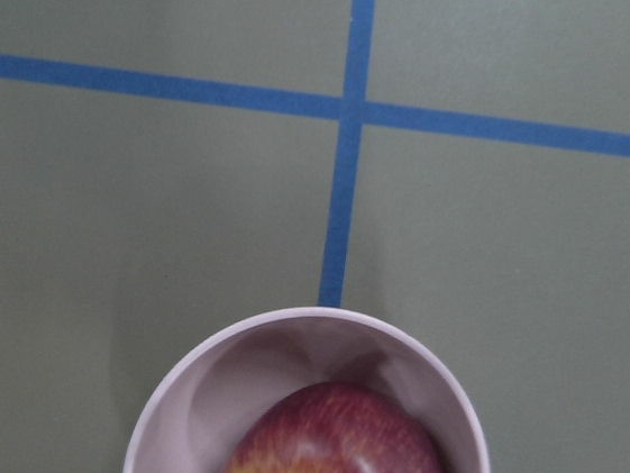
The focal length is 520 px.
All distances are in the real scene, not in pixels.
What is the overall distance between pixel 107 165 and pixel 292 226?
0.08m

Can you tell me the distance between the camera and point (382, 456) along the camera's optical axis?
0.16 m

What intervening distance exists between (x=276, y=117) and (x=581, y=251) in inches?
5.58

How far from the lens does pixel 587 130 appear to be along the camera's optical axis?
8.88 inches

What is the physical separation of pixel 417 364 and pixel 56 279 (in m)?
0.15

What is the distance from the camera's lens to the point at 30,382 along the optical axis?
0.21m

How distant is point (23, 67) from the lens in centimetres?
21.5

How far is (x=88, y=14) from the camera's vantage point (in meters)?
0.22

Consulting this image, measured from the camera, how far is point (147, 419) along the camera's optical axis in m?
0.16

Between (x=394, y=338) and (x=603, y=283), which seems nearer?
(x=394, y=338)

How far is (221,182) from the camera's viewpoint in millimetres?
218

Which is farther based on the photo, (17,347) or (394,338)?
(17,347)

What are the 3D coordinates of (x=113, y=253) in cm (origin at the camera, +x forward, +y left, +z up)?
(21.6, 8.4, -0.7)

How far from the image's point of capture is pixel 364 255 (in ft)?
0.72

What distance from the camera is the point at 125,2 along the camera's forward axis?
217 mm

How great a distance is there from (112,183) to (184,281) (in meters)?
0.05

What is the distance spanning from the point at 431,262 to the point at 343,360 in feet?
0.20

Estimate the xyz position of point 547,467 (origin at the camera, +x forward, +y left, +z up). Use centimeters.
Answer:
(22.3, -9.9, -9.9)

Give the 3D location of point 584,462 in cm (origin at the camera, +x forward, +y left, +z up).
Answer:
(22.4, -11.5, -9.7)

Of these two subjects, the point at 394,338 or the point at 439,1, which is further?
the point at 439,1

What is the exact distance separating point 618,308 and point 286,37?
0.18 m
